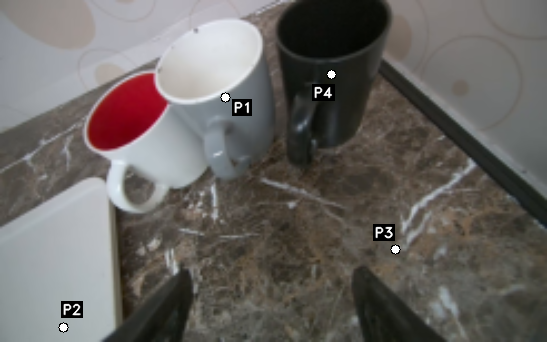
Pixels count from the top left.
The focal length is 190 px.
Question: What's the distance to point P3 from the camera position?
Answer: about 15.2 cm

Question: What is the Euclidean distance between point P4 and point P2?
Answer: about 30.3 cm

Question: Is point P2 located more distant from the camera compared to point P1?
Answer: yes

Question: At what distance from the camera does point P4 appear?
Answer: about 12.6 cm

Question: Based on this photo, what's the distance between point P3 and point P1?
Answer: about 16.5 cm

